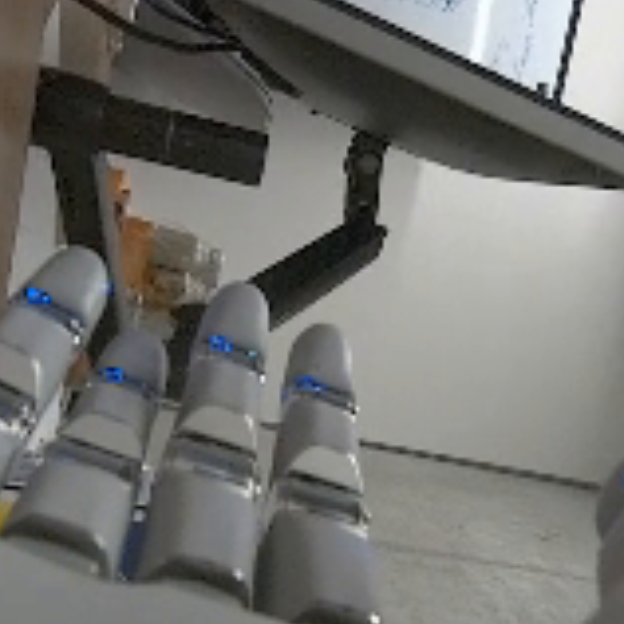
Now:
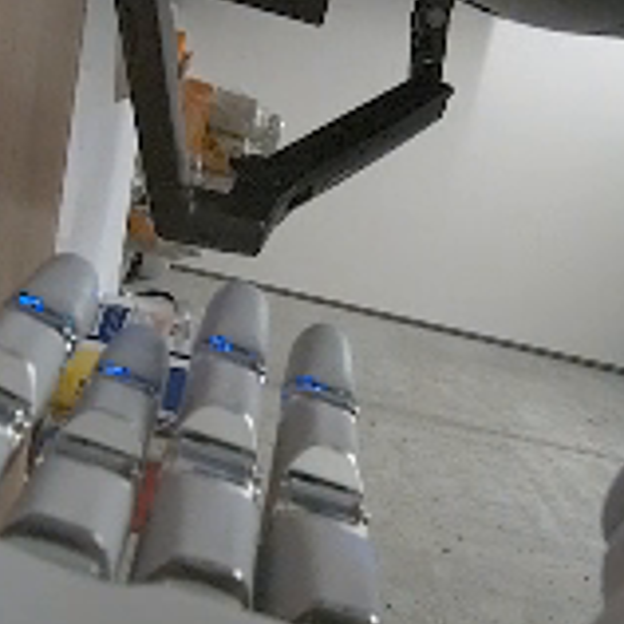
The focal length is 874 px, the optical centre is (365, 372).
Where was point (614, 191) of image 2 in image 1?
[548, 308]
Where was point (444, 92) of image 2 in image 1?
[379, 233]
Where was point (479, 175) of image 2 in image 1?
[418, 307]
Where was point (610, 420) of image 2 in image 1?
[560, 535]
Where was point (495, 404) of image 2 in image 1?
[444, 525]
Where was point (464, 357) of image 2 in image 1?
[411, 476]
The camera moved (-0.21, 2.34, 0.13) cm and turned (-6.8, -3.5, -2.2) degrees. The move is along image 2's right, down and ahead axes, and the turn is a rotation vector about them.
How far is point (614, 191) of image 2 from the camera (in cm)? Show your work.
Same point in image 1: (548, 308)
Lens distortion: small, but non-square pixels can throw off triangulation
Depth by eye: about 232.6 cm
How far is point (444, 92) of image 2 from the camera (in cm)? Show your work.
Same point in image 1: (379, 233)
Lens distortion: small, but non-square pixels can throw off triangulation
Depth by eye: about 84.3 cm
